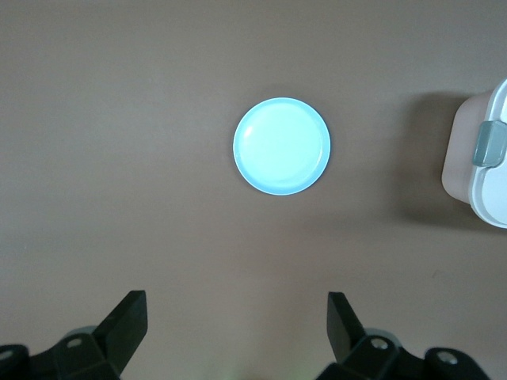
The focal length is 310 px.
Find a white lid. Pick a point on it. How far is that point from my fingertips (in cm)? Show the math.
Where the fingertips would meet: pixel (236, 309), depth ≈ 16.4 cm
White lid: pixel (488, 182), depth ≈ 44.5 cm
Forward = object depth - fingertip depth = 44.5 - 16.4 = 28.1 cm
Right of the fingertips ≈ 35.0 cm
Down from the fingertips ≈ -7.8 cm
Total distance = √(forward² + right² + down²) = √(28.1² + 35.0² + (-7.8)²) = 45.6 cm
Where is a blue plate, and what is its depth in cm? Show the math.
Location: (282, 142)
Edge pixels: (247, 180), (316, 112)
Apparent size = √((316 - 247)² + (180 - 112)²) = 97 px
Actual size ≈ 18.6 cm
Depth = focal length · actual size / apparent size = 310 · 18.6 / 97 = 59.4 cm
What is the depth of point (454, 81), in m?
0.57
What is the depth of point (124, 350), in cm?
12.8
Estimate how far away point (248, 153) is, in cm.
60.6
